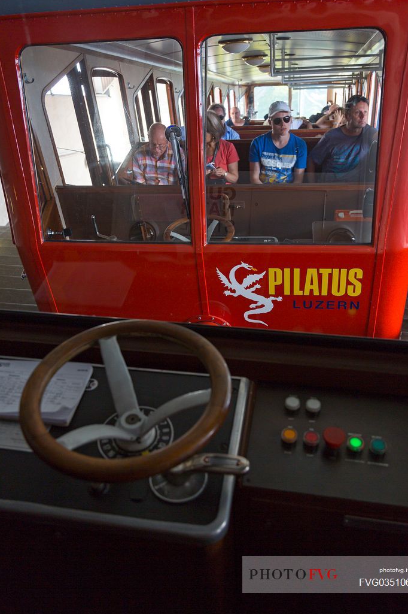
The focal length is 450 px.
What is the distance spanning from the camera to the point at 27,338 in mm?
1370

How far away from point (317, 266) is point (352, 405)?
1247 millimetres

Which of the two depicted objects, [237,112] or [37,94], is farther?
[237,112]

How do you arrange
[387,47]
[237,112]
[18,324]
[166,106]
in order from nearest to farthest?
[18,324] < [387,47] < [166,106] < [237,112]

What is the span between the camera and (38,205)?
2445 mm

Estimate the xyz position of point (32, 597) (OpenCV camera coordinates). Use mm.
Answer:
(-448, 758, 1183)

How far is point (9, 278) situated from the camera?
3.57 metres

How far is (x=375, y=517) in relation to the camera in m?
0.97

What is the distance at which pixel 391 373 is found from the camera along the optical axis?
1.15 metres

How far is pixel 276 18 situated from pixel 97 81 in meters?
1.00

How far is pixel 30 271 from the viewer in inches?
104

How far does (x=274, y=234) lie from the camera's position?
237 centimetres

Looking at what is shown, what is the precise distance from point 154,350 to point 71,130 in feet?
5.34

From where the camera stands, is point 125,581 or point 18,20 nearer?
point 125,581

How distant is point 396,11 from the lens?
1845 mm

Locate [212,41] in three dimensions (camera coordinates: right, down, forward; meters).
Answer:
(0.04, -1.19, 2.03)

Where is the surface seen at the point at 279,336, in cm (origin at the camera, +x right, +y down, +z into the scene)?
(21, 8, 125)

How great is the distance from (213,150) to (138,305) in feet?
3.09

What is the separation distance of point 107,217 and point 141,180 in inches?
10.7

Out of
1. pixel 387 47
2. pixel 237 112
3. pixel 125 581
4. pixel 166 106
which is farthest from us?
pixel 237 112

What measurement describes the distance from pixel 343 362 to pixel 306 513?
15.3 inches

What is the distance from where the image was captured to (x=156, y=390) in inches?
45.7
